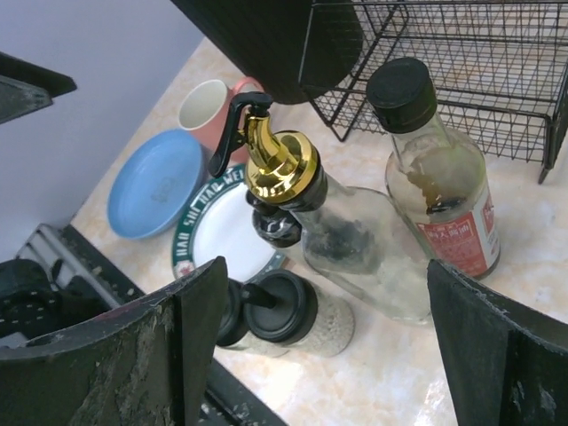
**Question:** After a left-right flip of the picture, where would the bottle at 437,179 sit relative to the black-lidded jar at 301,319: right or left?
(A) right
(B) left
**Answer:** B

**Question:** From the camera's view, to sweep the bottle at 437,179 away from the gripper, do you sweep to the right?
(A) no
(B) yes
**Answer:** B

